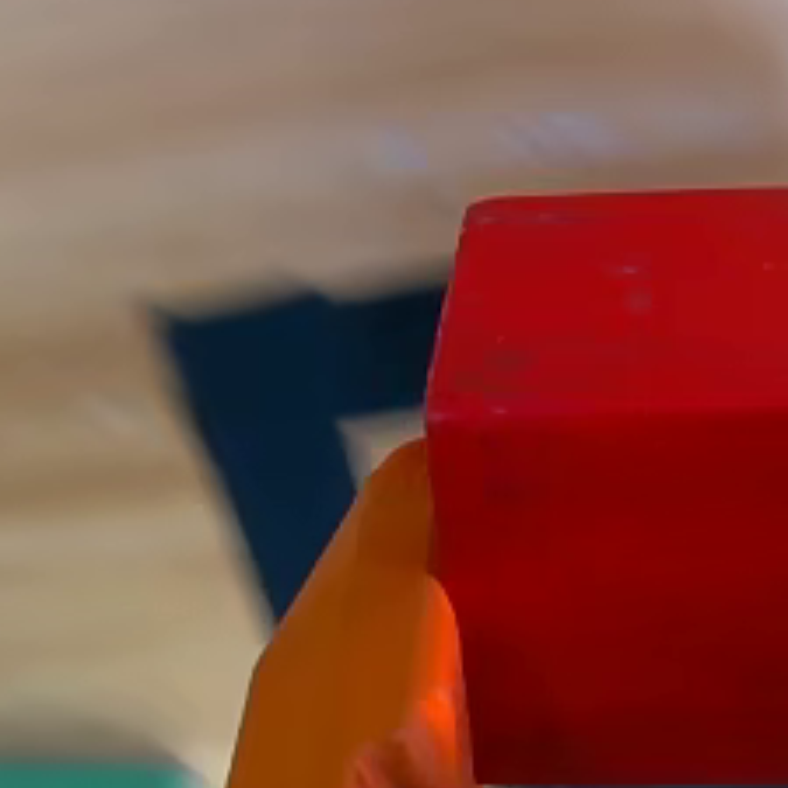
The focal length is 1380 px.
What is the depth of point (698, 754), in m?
0.12
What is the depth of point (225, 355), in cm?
16.9
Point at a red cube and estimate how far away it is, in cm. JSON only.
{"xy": [691, 408], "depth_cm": 10.0}
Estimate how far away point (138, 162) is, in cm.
15.6
